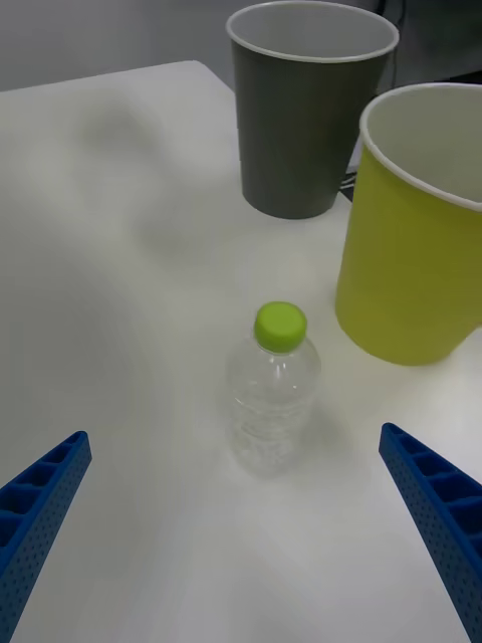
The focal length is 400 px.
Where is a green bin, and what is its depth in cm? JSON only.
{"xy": [417, 226], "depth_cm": 30.6}
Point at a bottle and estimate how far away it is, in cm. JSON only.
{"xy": [271, 397], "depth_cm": 25.4}
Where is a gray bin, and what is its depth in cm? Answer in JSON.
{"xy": [306, 105], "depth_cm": 45.8}
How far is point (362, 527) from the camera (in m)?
0.355
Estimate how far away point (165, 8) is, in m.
1.655
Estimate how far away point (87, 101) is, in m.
0.852
